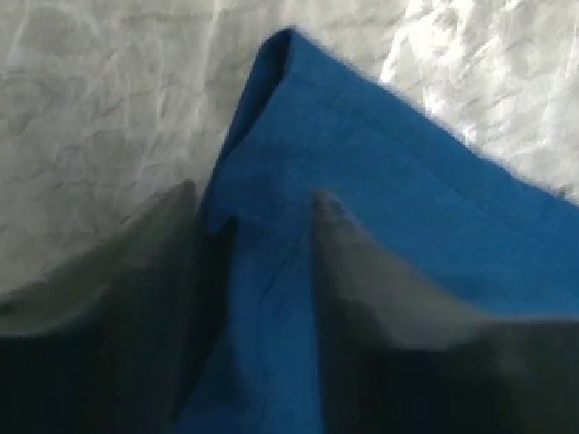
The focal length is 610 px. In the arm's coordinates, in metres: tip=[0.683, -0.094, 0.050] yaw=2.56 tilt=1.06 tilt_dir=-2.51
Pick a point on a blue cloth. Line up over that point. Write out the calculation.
Blue cloth: pixel (510, 247)
Going straight down, the gripper lands at: (216, 197)
Gap right in the image: about 0.119 m
Gap up in the image: about -0.020 m
Image right, in the arm's axes = (cos(yaw), sin(yaw)) = (cos(2.56), sin(2.56)) = (-0.836, 0.549)
Image up, in the arm's axes = (-sin(yaw), cos(yaw)) = (-0.549, -0.836)
Move = gap right * image right + gap up * image up = 0.119 * (-0.836, 0.549) + (-0.020) * (-0.549, -0.836) = (-0.089, 0.082) m
Goal = tip + move = (0.683, -0.094) + (-0.089, 0.082) = (0.594, -0.012) m
Length of the move = sqrt((-0.089)^2 + 0.082^2) = 0.121 m
Already lined up (within 0.02 m)? 0.121 >= 0.02, so no
